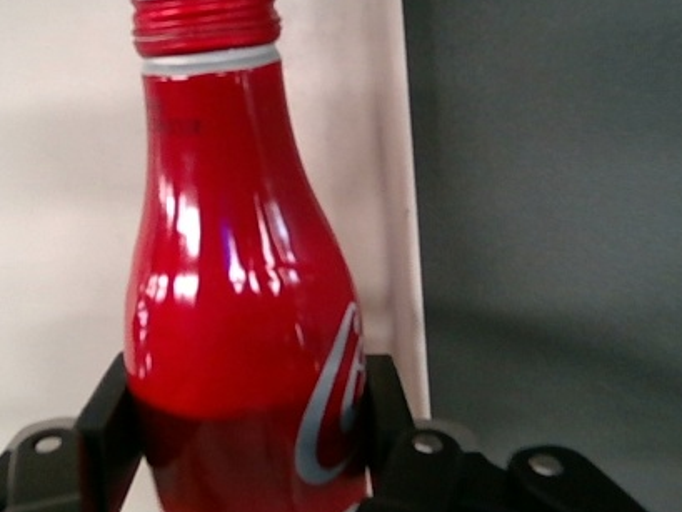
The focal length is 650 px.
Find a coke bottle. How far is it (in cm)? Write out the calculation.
Location: (244, 359)
Edge pixels: (136, 255), (339, 252)
Apparent size = √((339 − 136)² + (255 − 252)²) = 203 px
Actual size ≈ 4.0 cm
Distance from the camera = focal length × actual size / apparent size = 650 × 4.0 / 203 = 12.8 cm
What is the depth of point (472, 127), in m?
0.171
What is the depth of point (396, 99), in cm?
17.3
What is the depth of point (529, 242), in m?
0.172
